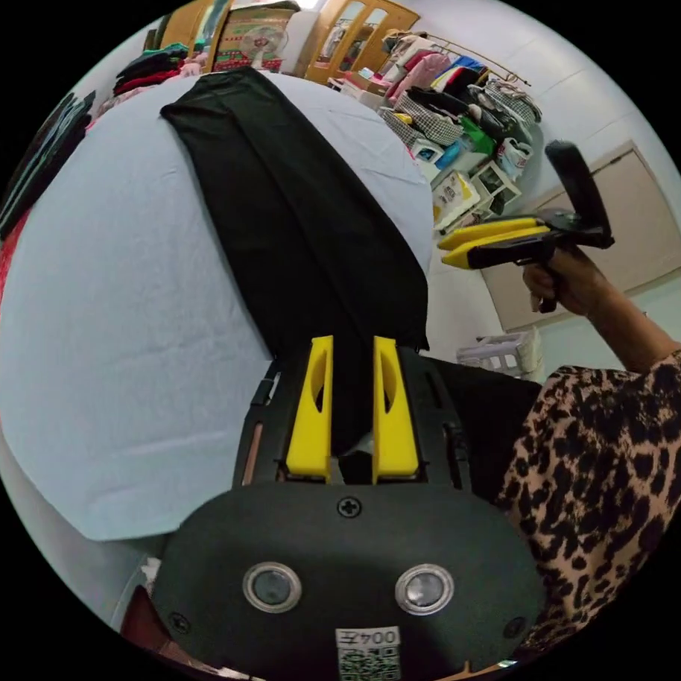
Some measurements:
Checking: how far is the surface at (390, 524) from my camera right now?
4 cm or so.

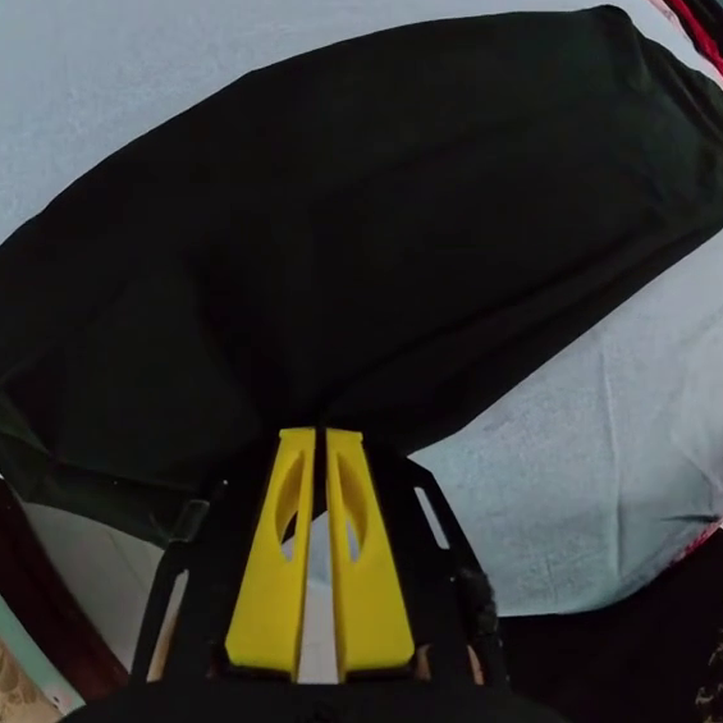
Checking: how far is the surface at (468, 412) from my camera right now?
18 cm or so.

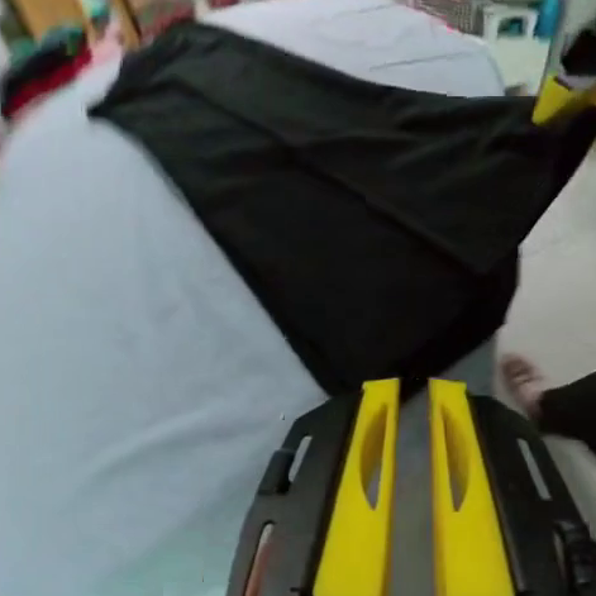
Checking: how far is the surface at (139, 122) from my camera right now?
36 cm or so.

